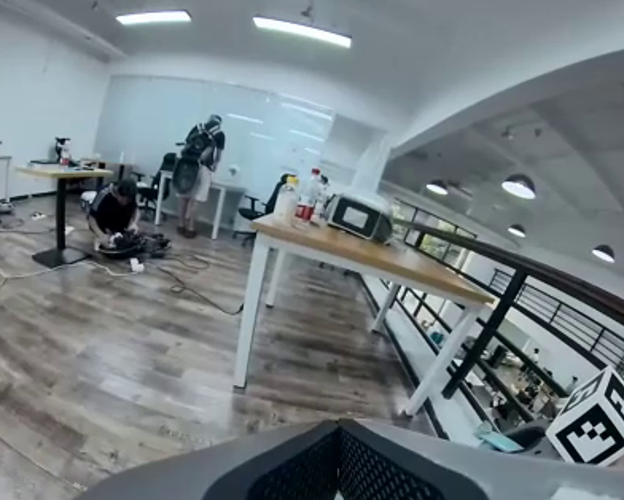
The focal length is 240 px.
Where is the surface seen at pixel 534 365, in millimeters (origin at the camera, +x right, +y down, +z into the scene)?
(954, 458, 702)

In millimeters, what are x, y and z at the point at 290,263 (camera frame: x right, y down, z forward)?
(-286, 175, 3203)

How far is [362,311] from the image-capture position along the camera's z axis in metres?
2.314

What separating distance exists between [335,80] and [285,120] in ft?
3.445

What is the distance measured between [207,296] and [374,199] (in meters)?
1.369

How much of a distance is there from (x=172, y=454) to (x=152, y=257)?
198.0cm

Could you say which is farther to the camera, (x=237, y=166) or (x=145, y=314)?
(x=237, y=166)

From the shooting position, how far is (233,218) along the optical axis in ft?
13.496

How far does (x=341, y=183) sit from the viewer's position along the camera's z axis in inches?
251.69

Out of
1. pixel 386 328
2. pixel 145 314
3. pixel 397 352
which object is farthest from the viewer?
pixel 386 328

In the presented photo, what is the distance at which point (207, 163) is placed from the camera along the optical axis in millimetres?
3043

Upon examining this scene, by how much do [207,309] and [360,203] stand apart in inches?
47.94

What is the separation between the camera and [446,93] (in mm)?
2395

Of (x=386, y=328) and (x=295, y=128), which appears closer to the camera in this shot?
(x=386, y=328)

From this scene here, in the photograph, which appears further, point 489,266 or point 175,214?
point 489,266

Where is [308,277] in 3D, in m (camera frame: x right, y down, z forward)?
(-0.050, 0.327, 2.851)

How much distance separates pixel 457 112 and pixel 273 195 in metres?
2.711

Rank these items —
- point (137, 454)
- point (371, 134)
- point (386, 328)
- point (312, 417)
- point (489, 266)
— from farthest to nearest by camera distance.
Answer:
point (489, 266)
point (371, 134)
point (386, 328)
point (312, 417)
point (137, 454)

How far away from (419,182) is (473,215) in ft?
6.099

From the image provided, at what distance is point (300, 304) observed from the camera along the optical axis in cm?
206.3

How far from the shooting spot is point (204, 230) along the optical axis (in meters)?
3.698

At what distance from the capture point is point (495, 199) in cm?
568.6

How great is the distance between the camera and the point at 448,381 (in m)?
1.255
